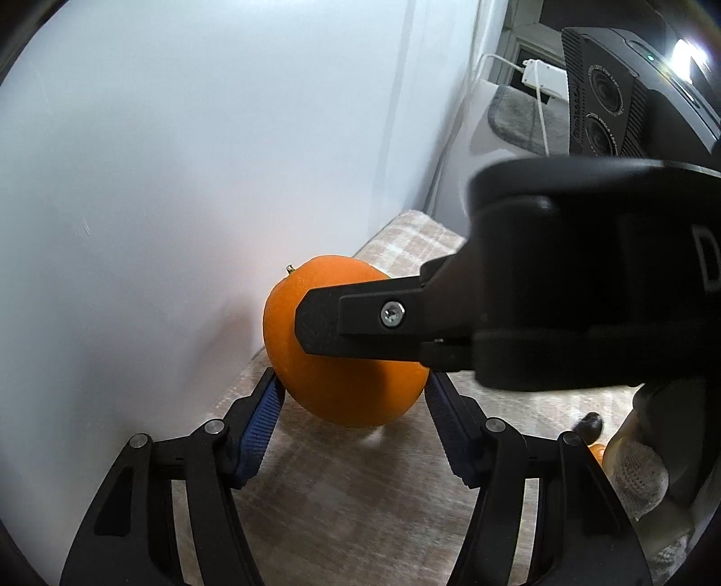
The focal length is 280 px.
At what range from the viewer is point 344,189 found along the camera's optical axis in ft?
0.524

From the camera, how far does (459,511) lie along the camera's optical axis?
4.02 inches

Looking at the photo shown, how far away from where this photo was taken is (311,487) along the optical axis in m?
0.105

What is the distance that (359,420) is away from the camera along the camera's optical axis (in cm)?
9.5

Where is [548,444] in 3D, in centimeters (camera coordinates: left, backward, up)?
(-5.8, -6.0, -4.4)

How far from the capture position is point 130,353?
68 millimetres

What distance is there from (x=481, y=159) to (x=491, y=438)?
407 mm

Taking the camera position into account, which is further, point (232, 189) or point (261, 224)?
point (261, 224)

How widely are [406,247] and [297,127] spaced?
0.173 m

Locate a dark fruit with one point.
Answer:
(590, 424)

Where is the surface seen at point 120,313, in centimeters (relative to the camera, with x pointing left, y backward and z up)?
(7.1, -6.1, -0.4)

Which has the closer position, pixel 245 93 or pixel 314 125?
pixel 245 93

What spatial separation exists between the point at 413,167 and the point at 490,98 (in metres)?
0.189

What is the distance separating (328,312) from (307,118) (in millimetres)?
84

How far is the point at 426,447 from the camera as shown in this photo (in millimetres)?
129

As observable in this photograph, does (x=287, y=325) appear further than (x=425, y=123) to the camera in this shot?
No

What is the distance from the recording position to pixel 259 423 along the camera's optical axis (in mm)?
82

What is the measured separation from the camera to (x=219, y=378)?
0.405 feet
